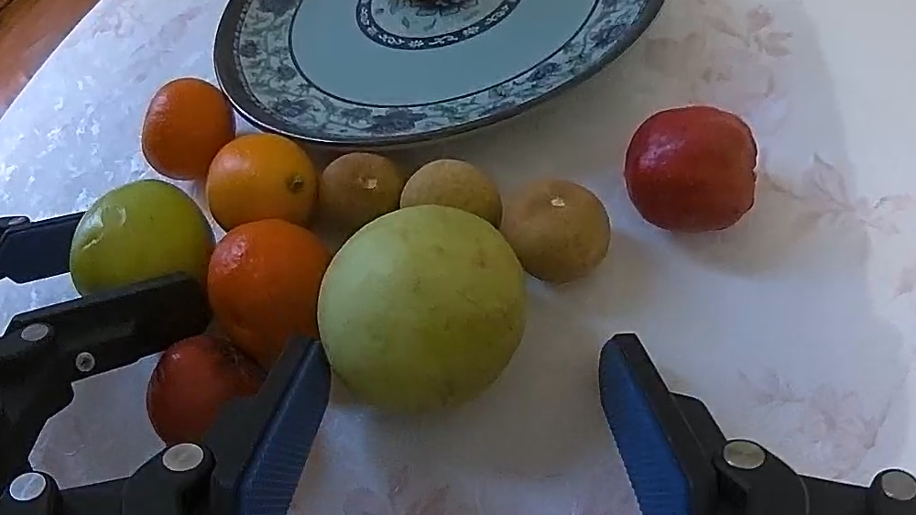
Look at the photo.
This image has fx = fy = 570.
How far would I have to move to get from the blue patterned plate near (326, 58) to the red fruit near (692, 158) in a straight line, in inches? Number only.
5.4
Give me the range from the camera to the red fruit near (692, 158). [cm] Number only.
11.9
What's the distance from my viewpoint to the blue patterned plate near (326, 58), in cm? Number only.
19.8
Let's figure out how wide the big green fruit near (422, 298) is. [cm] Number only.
4.1
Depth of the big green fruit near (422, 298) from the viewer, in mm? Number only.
100
